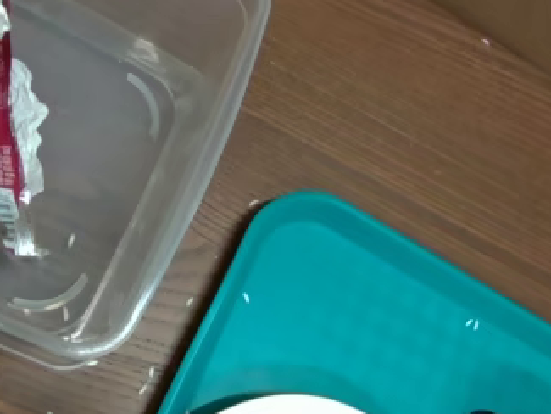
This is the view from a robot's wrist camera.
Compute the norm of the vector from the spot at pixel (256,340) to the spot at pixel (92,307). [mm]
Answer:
93 millimetres
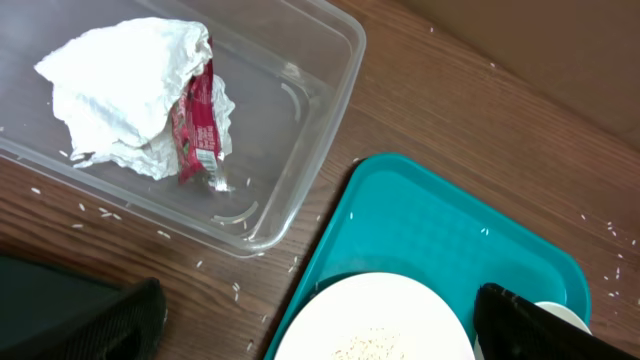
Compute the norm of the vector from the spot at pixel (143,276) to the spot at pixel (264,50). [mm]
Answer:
230 millimetres
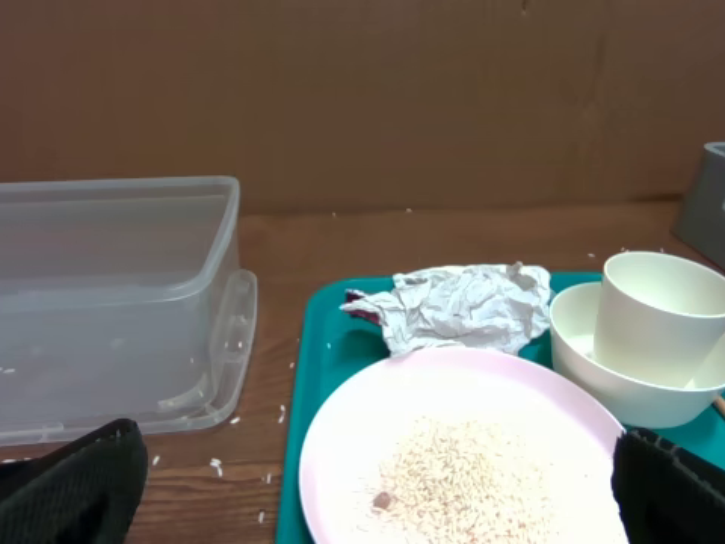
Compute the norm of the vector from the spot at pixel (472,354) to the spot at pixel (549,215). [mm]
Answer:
338 millimetres
